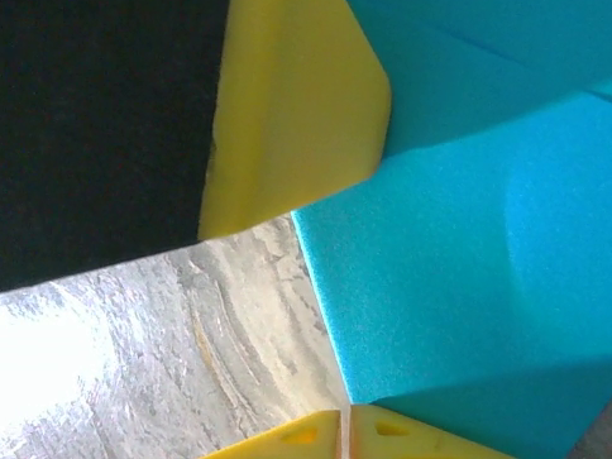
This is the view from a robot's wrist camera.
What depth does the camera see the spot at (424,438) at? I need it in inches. Its depth is about 2.9 inches.
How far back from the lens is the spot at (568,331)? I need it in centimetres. 6.9 centimetres, roughly.
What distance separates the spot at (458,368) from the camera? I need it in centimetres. 7.9 centimetres, roughly.
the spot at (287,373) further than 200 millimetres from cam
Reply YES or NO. NO.
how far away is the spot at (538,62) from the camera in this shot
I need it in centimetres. Approximately 6.7 centimetres.
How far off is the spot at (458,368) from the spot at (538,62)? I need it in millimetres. Best guess: 48 millimetres.
